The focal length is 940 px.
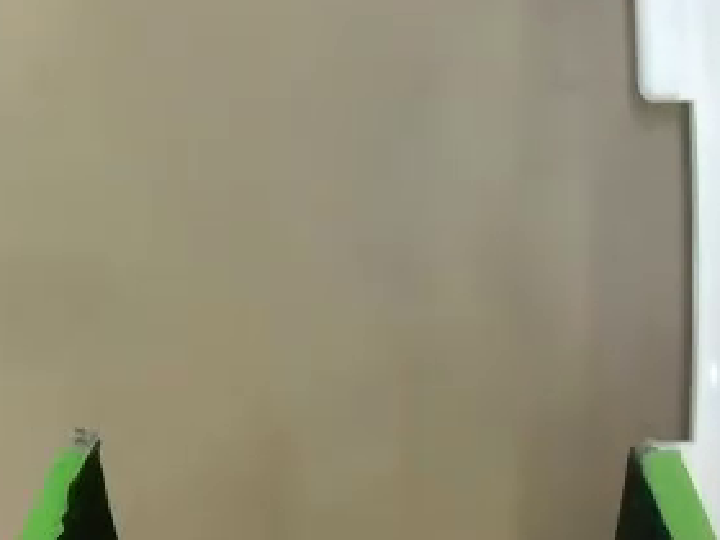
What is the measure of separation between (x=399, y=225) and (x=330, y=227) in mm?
20

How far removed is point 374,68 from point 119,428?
134 millimetres

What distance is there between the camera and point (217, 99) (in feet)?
0.890

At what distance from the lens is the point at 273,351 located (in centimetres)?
27.1

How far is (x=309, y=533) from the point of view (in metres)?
0.272

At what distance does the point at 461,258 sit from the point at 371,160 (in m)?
0.037

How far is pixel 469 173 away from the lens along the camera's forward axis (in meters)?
0.257

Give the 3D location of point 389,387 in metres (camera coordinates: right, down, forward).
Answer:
(0.009, 0.033, 0.265)

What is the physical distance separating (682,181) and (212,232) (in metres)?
0.135

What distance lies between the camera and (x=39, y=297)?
0.287 meters

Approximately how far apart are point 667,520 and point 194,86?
0.665 feet

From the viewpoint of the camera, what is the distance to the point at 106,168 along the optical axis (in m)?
0.280

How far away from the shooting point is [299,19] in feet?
0.870

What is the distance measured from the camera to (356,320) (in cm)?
26.6

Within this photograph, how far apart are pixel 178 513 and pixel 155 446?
0.072 feet

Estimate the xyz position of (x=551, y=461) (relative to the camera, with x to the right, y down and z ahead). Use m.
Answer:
(0.054, 0.054, 0.256)

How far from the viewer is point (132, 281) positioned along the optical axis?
28.0cm

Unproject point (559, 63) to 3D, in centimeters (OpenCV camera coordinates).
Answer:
(5.5, -5.6, 25.0)
